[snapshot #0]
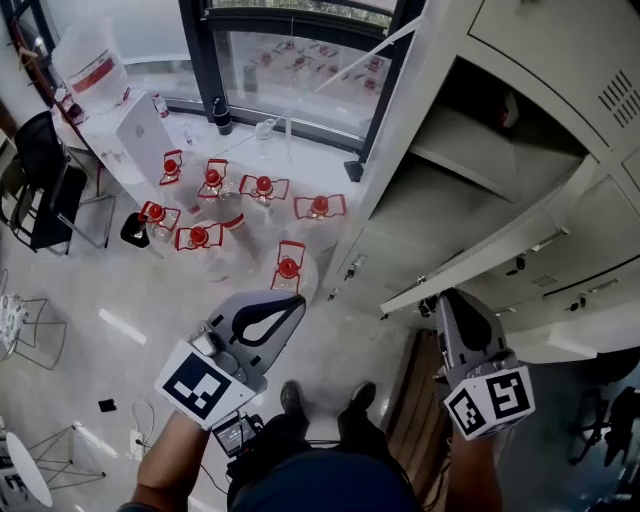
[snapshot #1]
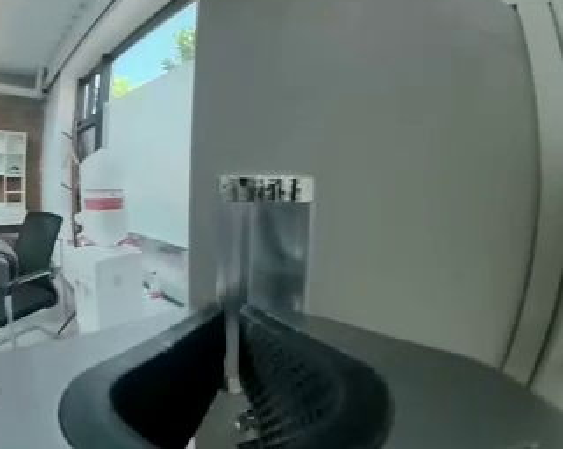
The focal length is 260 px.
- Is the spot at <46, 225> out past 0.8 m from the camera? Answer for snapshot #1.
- Yes.
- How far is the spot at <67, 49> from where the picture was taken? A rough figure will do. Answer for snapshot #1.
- 2.0 m.
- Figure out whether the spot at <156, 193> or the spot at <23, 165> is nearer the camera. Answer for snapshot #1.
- The spot at <156, 193> is in front.
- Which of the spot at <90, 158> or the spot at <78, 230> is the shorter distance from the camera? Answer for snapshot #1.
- The spot at <90, 158>, by the look of it.
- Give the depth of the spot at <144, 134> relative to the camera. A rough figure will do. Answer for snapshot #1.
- It's 1.8 m away.
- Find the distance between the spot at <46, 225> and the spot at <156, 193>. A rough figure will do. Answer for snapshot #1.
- Approximately 0.9 m.
